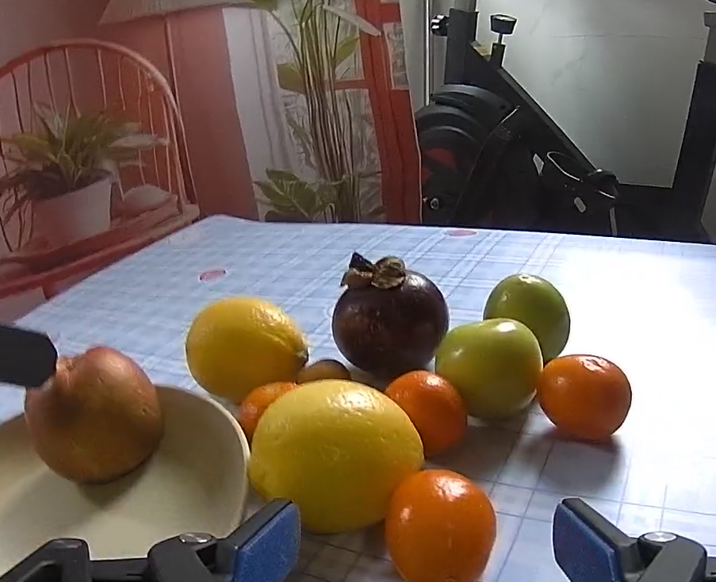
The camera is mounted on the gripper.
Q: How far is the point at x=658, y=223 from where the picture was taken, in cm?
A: 93.4 centimeters.
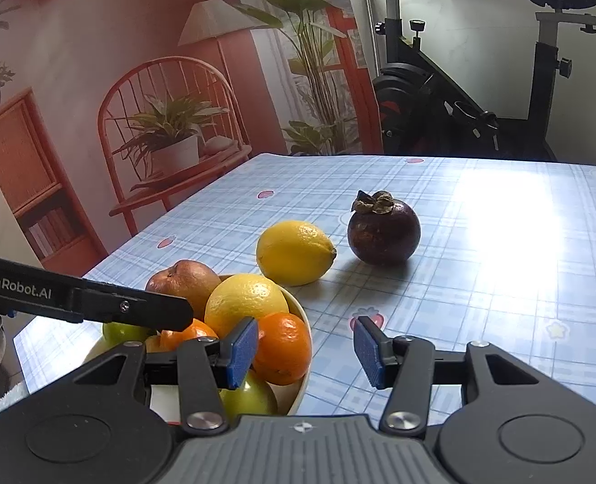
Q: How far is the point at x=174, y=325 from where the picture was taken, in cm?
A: 16.4 centimeters.
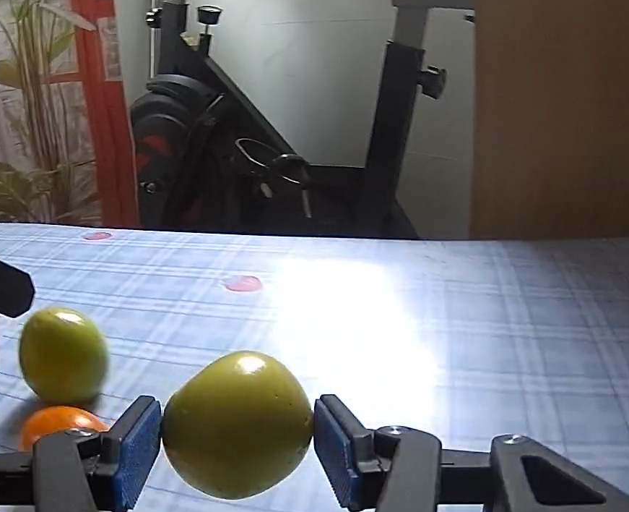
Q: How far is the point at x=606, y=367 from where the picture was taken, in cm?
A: 26.5 centimeters.
